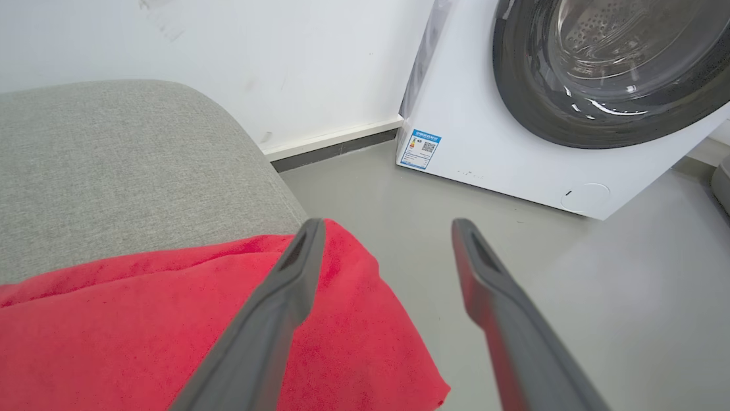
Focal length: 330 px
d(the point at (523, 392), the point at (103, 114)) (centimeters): 34
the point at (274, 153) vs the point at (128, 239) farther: point at (274, 153)
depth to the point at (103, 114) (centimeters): 27
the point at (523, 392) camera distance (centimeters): 6
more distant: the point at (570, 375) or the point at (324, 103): point at (324, 103)
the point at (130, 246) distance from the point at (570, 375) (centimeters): 23
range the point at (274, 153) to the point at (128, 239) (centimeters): 50
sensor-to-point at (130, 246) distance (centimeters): 20
